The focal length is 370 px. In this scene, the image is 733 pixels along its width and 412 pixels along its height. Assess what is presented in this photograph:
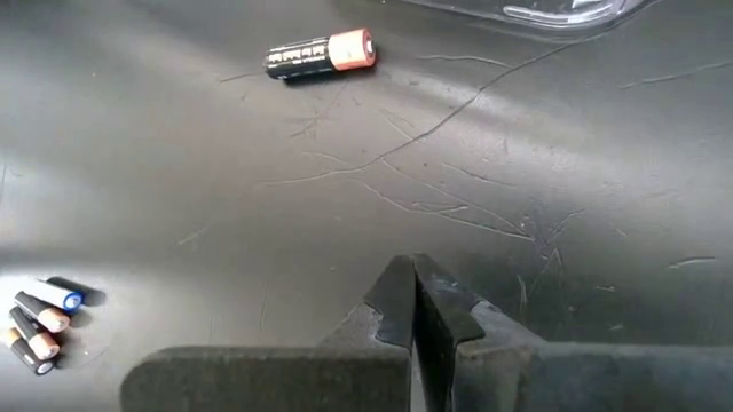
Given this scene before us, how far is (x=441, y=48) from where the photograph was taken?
0.143 meters

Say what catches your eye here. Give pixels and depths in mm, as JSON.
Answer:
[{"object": "small group", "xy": [39, 315], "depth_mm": 223}]

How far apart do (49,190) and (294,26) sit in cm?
20.7

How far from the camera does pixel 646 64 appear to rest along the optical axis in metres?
0.115

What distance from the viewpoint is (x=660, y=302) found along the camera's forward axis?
0.110m

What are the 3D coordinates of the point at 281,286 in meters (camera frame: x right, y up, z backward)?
(-0.038, -0.036, -0.166)

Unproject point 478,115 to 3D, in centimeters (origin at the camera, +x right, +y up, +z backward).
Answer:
(4.1, 3.4, -13.6)

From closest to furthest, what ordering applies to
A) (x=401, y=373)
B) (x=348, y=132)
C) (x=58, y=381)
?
1. (x=401, y=373)
2. (x=348, y=132)
3. (x=58, y=381)

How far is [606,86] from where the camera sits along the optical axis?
0.120 meters

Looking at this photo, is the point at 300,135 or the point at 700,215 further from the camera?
the point at 300,135

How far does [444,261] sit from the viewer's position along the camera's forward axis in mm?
138

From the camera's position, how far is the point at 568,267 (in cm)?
12.1

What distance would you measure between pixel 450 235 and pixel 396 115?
52mm

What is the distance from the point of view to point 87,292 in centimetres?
22.3

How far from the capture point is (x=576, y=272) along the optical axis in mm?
120

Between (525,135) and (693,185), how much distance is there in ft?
0.164

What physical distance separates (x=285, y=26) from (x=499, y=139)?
0.115 metres
